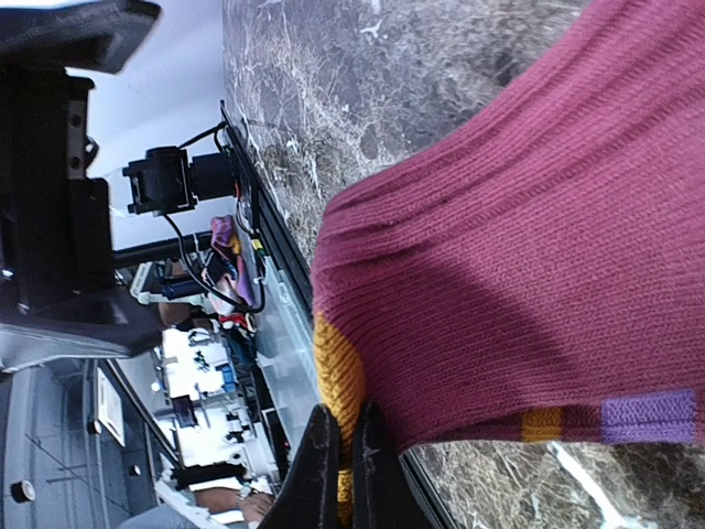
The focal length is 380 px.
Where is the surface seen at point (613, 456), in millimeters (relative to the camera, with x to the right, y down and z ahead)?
(71, 50, 72)

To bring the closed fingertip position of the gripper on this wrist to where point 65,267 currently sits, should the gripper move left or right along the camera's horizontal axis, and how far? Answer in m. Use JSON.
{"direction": "left", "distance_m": 0.123}

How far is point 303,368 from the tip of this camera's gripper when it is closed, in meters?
0.305

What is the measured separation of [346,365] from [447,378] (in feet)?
0.079

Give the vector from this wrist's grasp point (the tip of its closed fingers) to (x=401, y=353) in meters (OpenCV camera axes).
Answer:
(0.013, -0.009, 0.008)

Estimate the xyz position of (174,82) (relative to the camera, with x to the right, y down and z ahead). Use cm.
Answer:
(-30.0, -32.9, 57.8)

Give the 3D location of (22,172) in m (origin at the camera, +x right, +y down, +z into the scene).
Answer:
(-0.131, -0.038, 0.113)

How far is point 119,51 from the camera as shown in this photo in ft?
0.311

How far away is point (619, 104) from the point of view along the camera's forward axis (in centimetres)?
4.9

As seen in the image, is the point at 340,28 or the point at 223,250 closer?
the point at 340,28

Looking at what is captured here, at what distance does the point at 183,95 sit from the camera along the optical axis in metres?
0.602

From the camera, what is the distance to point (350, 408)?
76mm

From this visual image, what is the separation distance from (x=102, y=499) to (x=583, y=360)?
483.1cm

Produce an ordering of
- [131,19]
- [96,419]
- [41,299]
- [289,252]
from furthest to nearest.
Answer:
[96,419], [289,252], [41,299], [131,19]

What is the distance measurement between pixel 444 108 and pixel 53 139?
158 millimetres

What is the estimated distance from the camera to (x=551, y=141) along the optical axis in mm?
63

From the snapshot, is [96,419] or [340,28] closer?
[340,28]

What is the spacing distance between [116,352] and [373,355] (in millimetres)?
70

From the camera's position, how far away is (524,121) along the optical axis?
0.220 feet

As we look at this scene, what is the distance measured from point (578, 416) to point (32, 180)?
19.9 cm

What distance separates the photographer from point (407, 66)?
122 mm

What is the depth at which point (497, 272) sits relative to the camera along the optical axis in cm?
7.9

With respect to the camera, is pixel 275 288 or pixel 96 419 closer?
pixel 275 288

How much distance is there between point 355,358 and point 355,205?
0.039 m

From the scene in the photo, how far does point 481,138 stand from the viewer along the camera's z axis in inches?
3.01

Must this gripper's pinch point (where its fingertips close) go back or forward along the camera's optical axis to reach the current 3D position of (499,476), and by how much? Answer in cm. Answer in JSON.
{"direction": "forward", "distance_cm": 3.8}

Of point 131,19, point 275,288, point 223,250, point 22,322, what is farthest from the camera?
point 223,250
